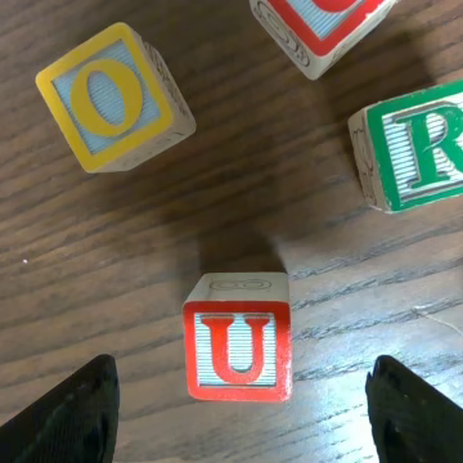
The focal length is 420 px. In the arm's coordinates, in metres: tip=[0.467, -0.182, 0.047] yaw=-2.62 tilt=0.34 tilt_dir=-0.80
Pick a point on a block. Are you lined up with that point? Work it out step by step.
Block: pixel (117, 107)
Spot straight below the gripper: (242, 344)
Gap right in the image ≈ -0.034 m
Gap up in the image ≈ 0.063 m
Image right, in the arm's axes = (cos(yaw), sin(yaw)) = (cos(-2.62), sin(-2.62)) = (-0.867, -0.498)
Image up, in the arm's axes = (-sin(yaw), cos(yaw)) = (0.498, -0.867)
Move = gap right × image right + gap up × image up = -0.034 × (-0.867, -0.498) + 0.063 × (0.498, -0.867) = (0.061, -0.038) m
Goal = tip + move = (0.467, -0.182) + (0.061, -0.038) = (0.528, -0.220) m
Length of the move = √(0.061² + (-0.038)²) = 0.072 m
Lined up (within 0.02 m)? 0.072 ≥ 0.02, so no
